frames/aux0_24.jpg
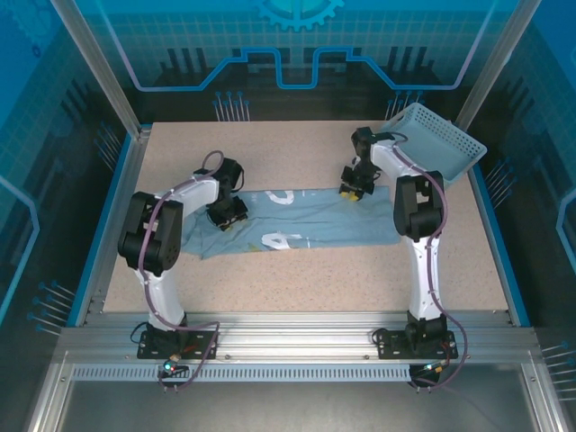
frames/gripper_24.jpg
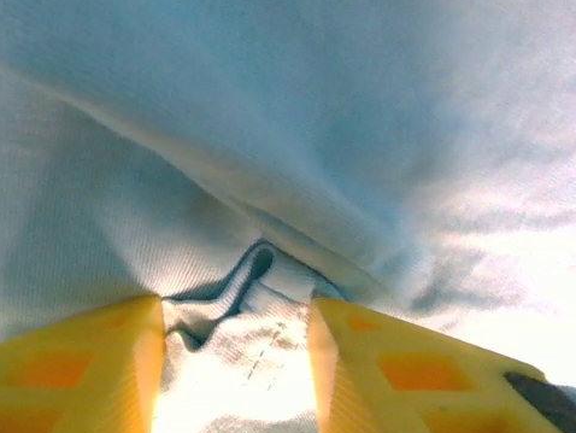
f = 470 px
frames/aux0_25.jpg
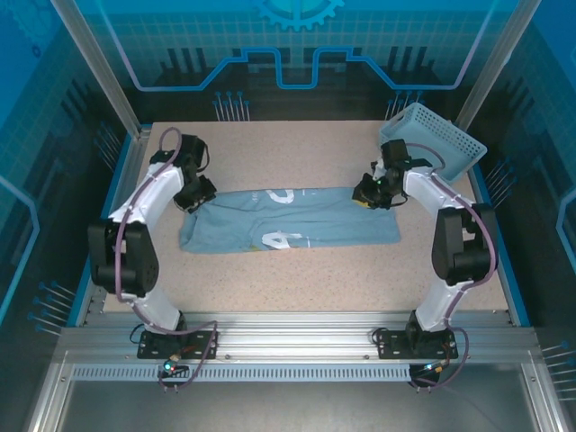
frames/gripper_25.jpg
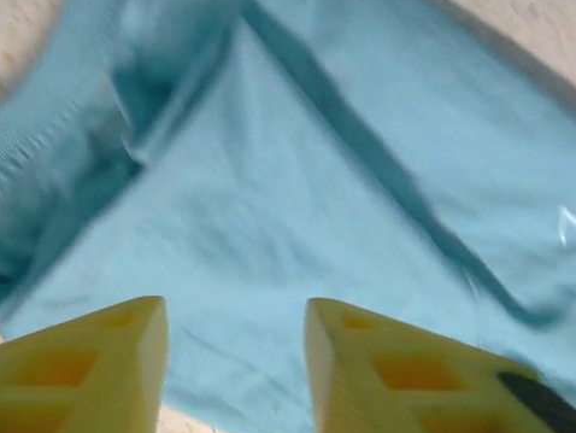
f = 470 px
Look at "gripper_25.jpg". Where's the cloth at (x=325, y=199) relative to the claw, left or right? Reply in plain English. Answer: For alignment with the cloth at (x=325, y=199), the direction of travel is right.
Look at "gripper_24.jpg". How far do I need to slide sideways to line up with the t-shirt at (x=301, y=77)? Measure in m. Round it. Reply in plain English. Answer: The sideways correction needed to align the end effector with the t-shirt at (x=301, y=77) is 0.01 meters to the right.
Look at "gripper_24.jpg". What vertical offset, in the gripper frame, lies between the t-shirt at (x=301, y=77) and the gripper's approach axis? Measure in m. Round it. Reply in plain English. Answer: In the wrist camera image, the vertical offset of the t-shirt at (x=301, y=77) from the gripper's pointing line is 0.05 meters up.
